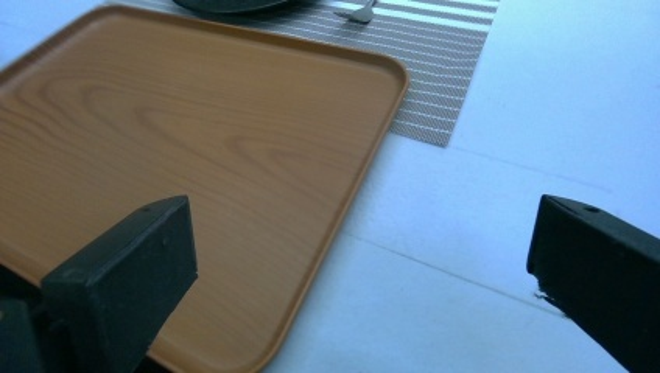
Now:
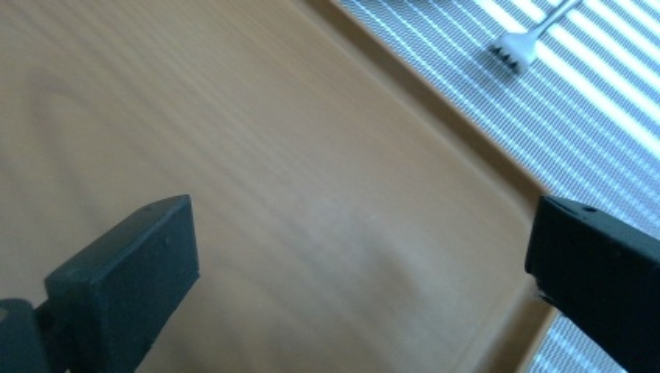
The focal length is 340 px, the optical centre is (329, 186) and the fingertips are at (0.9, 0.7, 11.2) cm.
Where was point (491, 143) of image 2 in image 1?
[358, 51]
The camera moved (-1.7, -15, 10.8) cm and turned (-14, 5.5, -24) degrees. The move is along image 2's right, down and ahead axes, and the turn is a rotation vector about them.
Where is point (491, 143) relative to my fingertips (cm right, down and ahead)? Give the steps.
Same point in image 1: (358, 51)
Lens distortion: small
Corrected for the turn = (358, 51) rotated by (14, -5.5, 24) degrees = (405, -32)
Parallax in y = -32 - 143 = -175 px
Pixels from centre = -32 - 186 = -218 px
Depth = (focal length × move down - pixels from centre × move ahead) / parallax = (340 × (-15) - (-218) × 10.8) / (-175) = (-5100 - (-2354.4)) / (-175) = -2745.6 / (-175) = 15.7 cm
Right of the camera = (x - centre x) × depth / focal length = (491 - 329) × 15.7 / 340 = 7.5 cm
Down from the camera = (y - centre y) × depth / focal length = (143 - 186) × 15.7 / 340 = -2.0 cm
Offset = (right, down, depth) - fingertips = (7.5, -2.0, 15.7) - (0.9, 0.7, 11.2) = (6.6, -2.7, 4.5) cm
Between the fingers? no
